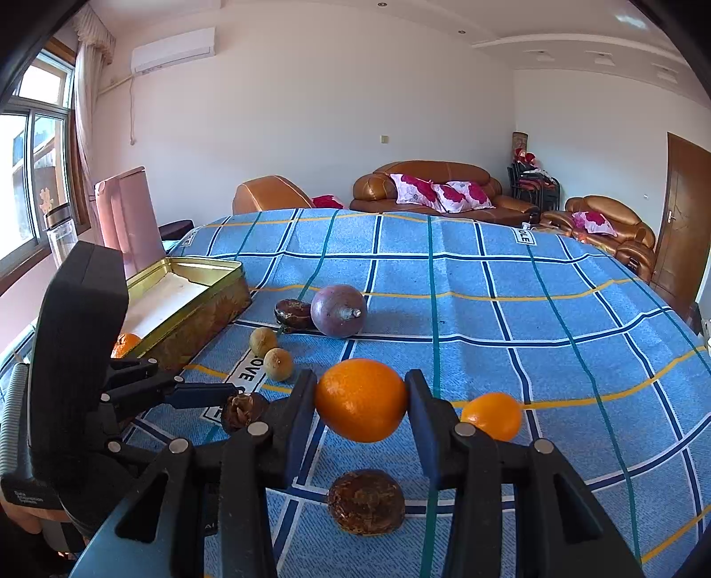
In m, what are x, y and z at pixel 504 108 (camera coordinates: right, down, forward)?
(2.195, -2.988, 2.868)

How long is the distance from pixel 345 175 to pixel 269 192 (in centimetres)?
148.2

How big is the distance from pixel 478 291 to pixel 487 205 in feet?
9.225

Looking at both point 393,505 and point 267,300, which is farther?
point 267,300

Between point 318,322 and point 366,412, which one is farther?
point 318,322

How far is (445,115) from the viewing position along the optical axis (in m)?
2.633

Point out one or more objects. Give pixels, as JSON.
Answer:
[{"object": "bottle", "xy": [62, 231]}, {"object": "pink kettle", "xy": [129, 222]}]

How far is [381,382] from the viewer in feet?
0.333

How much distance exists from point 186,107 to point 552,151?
4.537 m

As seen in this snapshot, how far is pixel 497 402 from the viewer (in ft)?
0.480

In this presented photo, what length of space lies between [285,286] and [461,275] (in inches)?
9.00

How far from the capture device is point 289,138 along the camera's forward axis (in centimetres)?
213.0

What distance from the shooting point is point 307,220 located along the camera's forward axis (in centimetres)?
43.7

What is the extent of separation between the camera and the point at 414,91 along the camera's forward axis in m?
2.345

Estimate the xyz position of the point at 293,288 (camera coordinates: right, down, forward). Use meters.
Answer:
(-0.082, -0.022, 0.337)

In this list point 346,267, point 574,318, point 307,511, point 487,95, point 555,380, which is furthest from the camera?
point 487,95

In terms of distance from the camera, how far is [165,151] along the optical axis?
64.85 inches

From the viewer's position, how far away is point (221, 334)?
27.0 cm
